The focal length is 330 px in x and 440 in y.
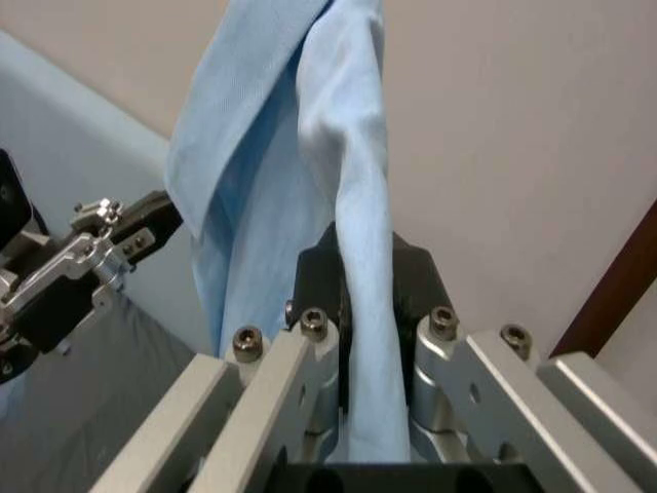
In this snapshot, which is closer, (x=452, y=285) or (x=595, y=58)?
(x=595, y=58)

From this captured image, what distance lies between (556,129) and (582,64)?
72 millimetres

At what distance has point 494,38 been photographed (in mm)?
509

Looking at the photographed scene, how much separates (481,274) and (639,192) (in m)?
0.236

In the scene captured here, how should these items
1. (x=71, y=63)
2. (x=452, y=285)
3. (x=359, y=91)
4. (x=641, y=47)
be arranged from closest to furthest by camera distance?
(x=359, y=91) → (x=641, y=47) → (x=452, y=285) → (x=71, y=63)

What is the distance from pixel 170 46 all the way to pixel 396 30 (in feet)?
1.682

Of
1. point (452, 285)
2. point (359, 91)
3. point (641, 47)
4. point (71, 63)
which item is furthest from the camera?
point (71, 63)

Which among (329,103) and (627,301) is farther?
(627,301)

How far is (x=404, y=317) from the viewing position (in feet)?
0.325

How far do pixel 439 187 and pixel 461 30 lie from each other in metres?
0.193

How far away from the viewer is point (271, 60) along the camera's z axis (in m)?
0.149

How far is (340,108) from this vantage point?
4.71 inches

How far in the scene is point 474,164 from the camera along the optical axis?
570mm

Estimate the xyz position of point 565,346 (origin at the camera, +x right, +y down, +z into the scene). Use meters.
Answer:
(0.419, 0.128, 0.576)

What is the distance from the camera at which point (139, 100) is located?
83.6 cm

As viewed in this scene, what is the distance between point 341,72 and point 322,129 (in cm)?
1.8

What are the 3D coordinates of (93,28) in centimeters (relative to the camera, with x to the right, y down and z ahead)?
(-58.4, -41.8, 83.5)

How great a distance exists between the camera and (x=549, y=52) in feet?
1.594

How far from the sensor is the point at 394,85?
58.7 centimetres

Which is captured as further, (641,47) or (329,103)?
(641,47)

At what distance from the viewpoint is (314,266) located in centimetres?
11.4

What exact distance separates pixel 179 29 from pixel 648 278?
0.923 m

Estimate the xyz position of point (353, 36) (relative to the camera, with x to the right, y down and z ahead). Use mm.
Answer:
(11, -60, 126)
